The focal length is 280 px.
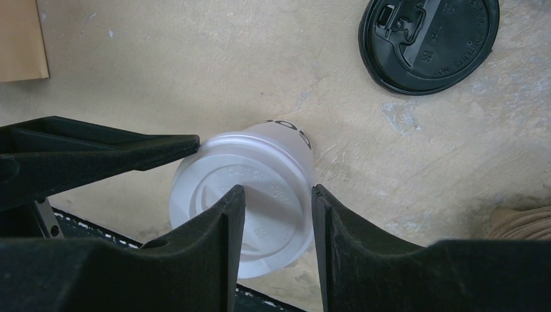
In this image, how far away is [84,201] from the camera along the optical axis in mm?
342

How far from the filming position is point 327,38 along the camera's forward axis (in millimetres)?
224

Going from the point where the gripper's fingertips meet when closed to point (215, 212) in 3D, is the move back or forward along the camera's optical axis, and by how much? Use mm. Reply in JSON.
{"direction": "back", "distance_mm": 47}

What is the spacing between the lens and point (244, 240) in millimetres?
164

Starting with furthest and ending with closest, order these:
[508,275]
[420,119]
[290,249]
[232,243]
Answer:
1. [420,119]
2. [290,249]
3. [232,243]
4. [508,275]

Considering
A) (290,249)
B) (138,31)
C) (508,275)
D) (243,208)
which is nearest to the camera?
(508,275)

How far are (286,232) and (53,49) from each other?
0.978ft

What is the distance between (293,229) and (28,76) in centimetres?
29.8

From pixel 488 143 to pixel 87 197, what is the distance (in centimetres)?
42.3

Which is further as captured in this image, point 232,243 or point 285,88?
point 285,88

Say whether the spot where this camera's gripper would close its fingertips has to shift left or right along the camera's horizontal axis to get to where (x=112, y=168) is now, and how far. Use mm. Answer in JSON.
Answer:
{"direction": "left", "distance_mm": 70}

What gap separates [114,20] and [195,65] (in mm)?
85

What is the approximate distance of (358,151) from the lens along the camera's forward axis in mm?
251

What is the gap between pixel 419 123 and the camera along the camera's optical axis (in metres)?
0.232

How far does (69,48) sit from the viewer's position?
0.892 ft

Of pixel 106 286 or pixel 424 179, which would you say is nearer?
pixel 106 286

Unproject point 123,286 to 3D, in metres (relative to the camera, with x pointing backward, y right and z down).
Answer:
(-0.040, -0.023, 0.018)

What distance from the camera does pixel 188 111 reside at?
0.888 feet

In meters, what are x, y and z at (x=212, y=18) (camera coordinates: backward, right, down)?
(-0.236, -0.057, -0.119)

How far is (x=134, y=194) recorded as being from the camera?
320mm

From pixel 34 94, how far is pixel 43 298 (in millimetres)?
370

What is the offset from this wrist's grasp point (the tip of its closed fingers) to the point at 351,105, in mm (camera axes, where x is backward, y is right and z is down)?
(-89, 61, -62)

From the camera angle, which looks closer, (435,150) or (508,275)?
(508,275)

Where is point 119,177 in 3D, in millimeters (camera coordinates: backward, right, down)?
(-317, -183, 18)

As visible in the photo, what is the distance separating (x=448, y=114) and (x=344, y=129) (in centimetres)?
8.2

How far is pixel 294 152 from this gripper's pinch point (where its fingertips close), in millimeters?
23

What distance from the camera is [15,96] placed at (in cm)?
30.5
